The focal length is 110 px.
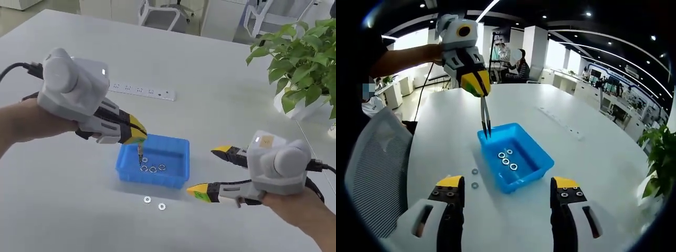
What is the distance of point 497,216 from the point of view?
161 mm

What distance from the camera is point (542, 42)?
3.308 metres

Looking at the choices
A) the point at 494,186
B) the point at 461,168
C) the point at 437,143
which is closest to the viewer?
the point at 494,186

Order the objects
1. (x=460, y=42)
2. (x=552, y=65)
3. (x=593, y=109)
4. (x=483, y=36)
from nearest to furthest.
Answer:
1. (x=460, y=42)
2. (x=593, y=109)
3. (x=483, y=36)
4. (x=552, y=65)

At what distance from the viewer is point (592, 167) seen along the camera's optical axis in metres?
0.263

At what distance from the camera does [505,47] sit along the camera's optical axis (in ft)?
5.761

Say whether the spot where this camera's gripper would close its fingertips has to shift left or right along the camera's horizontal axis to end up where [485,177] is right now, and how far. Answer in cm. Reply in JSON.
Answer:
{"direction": "left", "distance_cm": 5.8}

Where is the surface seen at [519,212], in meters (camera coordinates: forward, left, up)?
(0.171, -0.021, -0.163)

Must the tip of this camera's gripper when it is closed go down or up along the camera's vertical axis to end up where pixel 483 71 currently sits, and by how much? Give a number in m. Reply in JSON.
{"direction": "up", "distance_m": 0.162}

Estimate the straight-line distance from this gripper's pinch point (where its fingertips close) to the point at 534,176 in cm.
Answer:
8.4

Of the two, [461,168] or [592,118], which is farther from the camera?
[592,118]

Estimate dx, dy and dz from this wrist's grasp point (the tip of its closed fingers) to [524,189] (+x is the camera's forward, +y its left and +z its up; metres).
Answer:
(0.090, -0.031, -0.071)

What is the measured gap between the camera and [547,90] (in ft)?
2.902

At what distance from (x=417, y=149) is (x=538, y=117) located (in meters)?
0.481

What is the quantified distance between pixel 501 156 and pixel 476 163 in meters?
0.069

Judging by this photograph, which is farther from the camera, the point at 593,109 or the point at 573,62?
the point at 573,62

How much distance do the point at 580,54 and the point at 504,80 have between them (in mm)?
5619

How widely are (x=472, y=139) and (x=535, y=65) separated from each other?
2.436 metres

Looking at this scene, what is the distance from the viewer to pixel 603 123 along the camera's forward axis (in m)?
0.536

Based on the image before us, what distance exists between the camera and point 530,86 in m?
0.920

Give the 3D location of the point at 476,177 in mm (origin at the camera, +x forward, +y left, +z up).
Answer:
(227, 74, -110)

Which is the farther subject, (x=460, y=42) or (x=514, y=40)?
(x=514, y=40)

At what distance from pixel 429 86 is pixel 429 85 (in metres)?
0.151

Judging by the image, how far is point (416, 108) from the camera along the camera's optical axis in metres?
1.869

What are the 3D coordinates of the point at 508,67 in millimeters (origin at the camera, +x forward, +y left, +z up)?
(2120, 1, 1320)

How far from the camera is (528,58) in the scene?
11.984ft

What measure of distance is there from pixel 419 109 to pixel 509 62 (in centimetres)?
216.1
